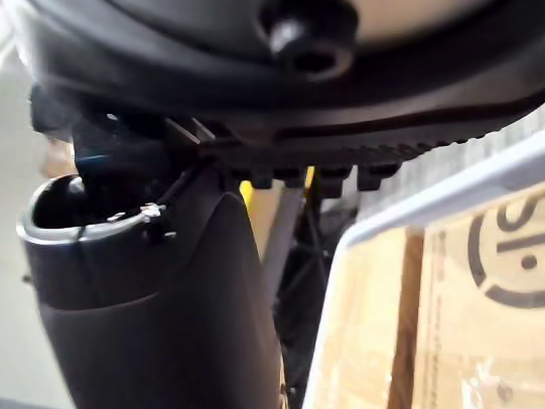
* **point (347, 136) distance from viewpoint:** 0.068 m
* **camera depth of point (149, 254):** 0.051 m
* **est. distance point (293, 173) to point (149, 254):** 0.043 m
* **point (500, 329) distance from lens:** 0.190 m
